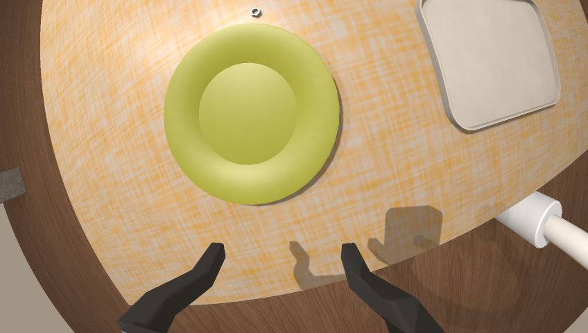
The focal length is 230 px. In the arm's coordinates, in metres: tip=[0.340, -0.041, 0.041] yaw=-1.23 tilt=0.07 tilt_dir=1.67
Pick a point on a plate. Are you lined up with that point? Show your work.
Plate: pixel (251, 114)
Spot straight below the gripper: (295, 193)
Offset right in the picture ≈ -0.043 m
Offset up in the picture ≈ 0.085 m
Picture right, in the arm's axes = (cos(yaw), sin(yaw)) = (cos(-1.23), sin(-1.23)) = (0.334, -0.942)
Picture up, in the arm's axes = (-sin(yaw), cos(yaw)) = (0.942, 0.334)
Move = offset right × picture right + offset up × picture up = -0.043 × (0.334, -0.942) + 0.085 × (0.942, 0.334) = (0.066, 0.069) m
Target = tip + move = (0.340, -0.041) + (0.066, 0.069) = (0.406, 0.028) m
Length of the move = √(0.066² + 0.069²) = 0.095 m
Lined up (within 0.02 m)? 0.095 ≥ 0.02, so no
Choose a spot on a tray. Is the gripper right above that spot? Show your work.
Tray: pixel (489, 58)
Spot straight below the gripper: (295, 193)
Offset right in the picture ≈ 0.244 m
Offset up in the picture ≈ 0.167 m
Picture right, in the arm's axes = (cos(yaw), sin(yaw)) = (cos(-1.23), sin(-1.23)) = (0.334, -0.942)
Picture up, in the arm's axes = (-sin(yaw), cos(yaw)) = (0.942, 0.334)
Move = offset right × picture right + offset up × picture up = 0.244 × (0.334, -0.942) + 0.167 × (0.942, 0.334) = (0.239, -0.174) m
Target = tip + move = (0.340, -0.041) + (0.239, -0.174) = (0.579, -0.215) m
Length of the move = √(0.239² + (-0.174)²) = 0.296 m
Lined up (within 0.02 m)? 0.296 ≥ 0.02, so no
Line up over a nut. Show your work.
Nut: pixel (254, 10)
Spot straight below the gripper: (295, 193)
Offset right in the picture ≈ -0.040 m
Offset up in the picture ≈ 0.202 m
Picture right, in the arm's axes = (cos(yaw), sin(yaw)) = (cos(-1.23), sin(-1.23)) = (0.334, -0.942)
Picture up, in the arm's axes = (-sin(yaw), cos(yaw)) = (0.942, 0.334)
Move = offset right × picture right + offset up × picture up = -0.040 × (0.334, -0.942) + 0.202 × (0.942, 0.334) = (0.177, 0.105) m
Target = tip + move = (0.340, -0.041) + (0.177, 0.105) = (0.517, 0.064) m
Length of the move = √(0.177² + 0.105²) = 0.206 m
Lined up before the move (within 0.02 m)? 0.206 ≥ 0.02, so no
